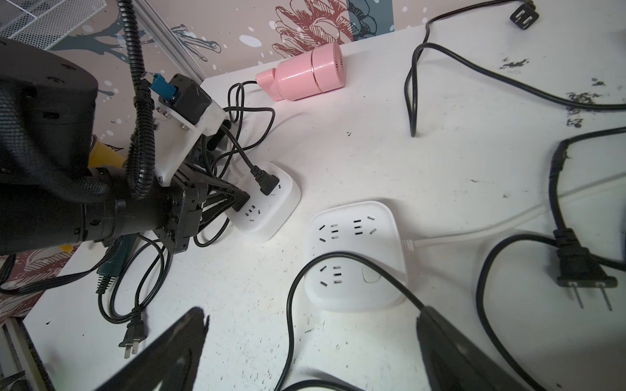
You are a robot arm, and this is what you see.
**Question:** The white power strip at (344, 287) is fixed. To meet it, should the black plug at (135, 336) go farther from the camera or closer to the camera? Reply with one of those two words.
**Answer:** closer

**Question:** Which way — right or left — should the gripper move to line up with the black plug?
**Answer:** left

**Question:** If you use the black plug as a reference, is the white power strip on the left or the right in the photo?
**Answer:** right

